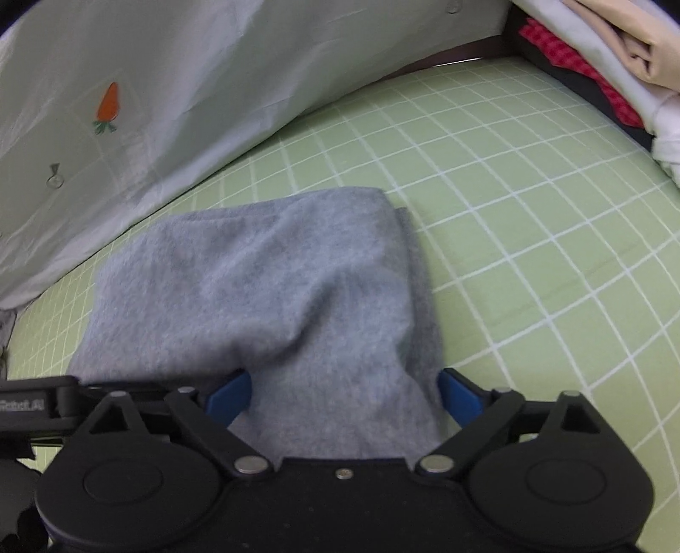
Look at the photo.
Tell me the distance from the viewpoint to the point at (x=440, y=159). About 240 millimetres.
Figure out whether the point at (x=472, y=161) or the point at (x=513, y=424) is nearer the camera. The point at (x=513, y=424).
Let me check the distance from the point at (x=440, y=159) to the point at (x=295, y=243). About 161 millimetres.
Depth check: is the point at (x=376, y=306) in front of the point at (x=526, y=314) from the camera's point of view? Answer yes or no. Yes.
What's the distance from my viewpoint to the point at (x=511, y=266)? About 176 millimetres.
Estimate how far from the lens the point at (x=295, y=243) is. About 156 millimetres.
